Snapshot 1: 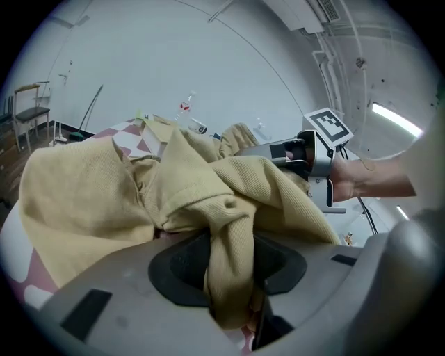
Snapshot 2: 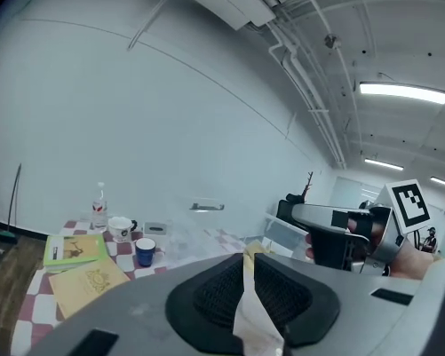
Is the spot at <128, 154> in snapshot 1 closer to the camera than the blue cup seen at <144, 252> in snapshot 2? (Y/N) Y
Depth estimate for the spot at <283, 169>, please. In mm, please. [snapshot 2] about 2491 mm
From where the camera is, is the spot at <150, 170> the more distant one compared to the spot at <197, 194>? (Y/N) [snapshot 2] N
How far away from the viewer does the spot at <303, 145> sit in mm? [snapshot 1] about 131 mm
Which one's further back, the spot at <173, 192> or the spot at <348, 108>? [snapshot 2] the spot at <348, 108>
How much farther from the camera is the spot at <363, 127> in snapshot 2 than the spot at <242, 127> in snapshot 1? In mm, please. 2316 mm
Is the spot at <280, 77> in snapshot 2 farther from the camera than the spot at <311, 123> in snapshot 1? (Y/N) Y
